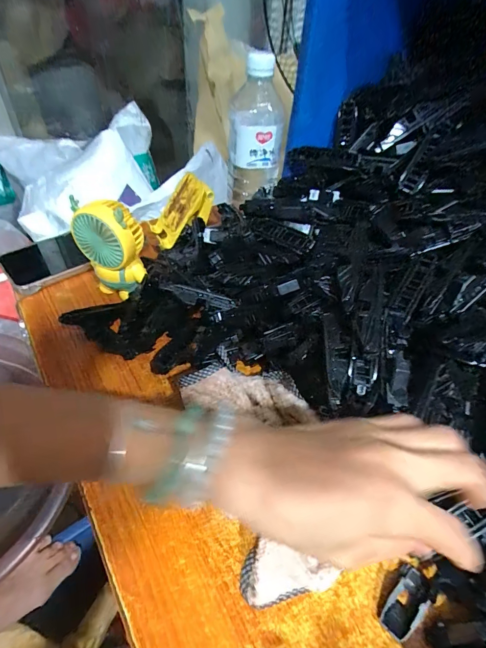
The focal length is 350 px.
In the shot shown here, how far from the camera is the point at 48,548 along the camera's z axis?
0.46m

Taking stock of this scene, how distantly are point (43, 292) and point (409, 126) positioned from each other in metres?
0.44

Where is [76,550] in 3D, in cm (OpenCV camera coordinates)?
(-22.9, 31.2, 48.1)

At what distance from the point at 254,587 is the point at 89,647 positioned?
43.1cm

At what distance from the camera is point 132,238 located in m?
0.35

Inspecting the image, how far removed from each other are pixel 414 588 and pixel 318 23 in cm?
46.1

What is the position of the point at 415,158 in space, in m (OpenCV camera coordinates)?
(0.164, -0.157, 0.333)

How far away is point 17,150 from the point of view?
929 mm

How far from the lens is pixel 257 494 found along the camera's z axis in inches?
6.58

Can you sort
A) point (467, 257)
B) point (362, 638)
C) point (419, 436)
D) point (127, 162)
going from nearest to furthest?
point (419, 436)
point (362, 638)
point (467, 257)
point (127, 162)

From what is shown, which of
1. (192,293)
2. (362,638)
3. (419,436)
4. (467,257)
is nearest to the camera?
(419,436)

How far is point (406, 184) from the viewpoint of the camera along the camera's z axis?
12.92 inches

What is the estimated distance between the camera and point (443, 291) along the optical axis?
28.3 cm

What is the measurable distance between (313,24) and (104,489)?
432mm

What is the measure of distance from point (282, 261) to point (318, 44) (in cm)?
21.4

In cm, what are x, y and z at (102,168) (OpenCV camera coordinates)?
(-34.4, -37.9, 85.4)

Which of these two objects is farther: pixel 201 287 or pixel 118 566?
pixel 201 287

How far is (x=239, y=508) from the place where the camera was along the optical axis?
169 millimetres

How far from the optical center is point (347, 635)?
0.21 m

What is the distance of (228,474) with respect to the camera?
0.562ft

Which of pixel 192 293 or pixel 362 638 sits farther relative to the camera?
pixel 192 293

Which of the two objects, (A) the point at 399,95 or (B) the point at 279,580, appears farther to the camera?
(A) the point at 399,95

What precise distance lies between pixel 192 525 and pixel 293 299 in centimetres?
20.3
